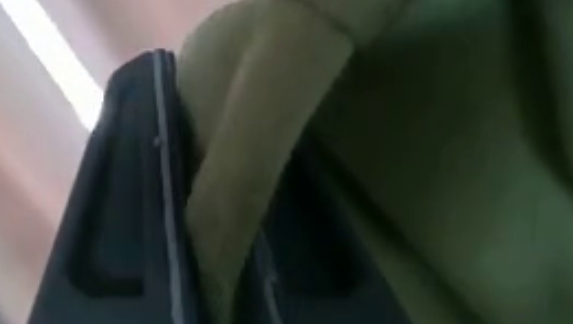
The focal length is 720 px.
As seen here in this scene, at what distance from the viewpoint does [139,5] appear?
0.671 m

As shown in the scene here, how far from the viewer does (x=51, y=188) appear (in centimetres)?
75.3

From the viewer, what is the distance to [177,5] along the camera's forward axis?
697 mm

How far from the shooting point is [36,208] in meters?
0.779
